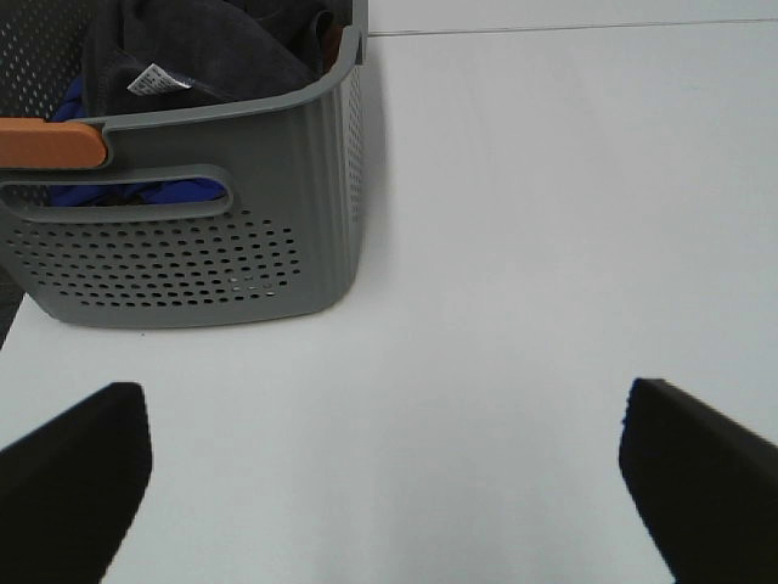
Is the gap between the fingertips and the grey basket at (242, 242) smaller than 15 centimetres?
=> no
